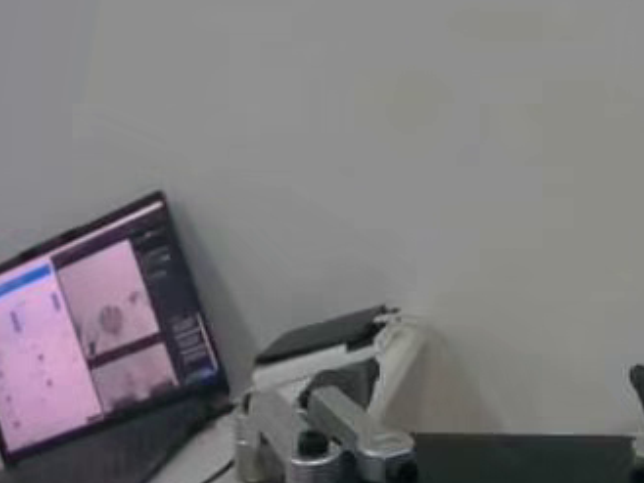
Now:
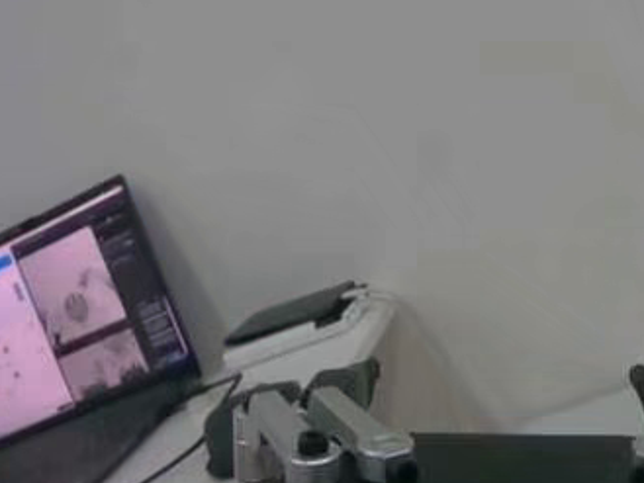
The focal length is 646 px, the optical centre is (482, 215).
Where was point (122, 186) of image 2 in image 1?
[162, 202]
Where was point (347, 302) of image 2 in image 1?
[379, 326]
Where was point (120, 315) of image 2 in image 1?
[153, 329]
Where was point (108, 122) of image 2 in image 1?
[152, 138]
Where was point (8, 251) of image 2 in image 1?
[48, 261]
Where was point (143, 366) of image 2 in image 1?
[173, 381]
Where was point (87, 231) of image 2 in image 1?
[125, 245]
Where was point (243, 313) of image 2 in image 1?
[275, 333]
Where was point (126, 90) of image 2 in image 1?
[171, 109]
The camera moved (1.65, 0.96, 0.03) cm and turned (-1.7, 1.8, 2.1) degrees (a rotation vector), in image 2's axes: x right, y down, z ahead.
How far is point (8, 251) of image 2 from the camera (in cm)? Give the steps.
Match in image 1: (48, 261)
Lens distortion: too large to triangulate
Estimated depth ≈ 79.4 cm
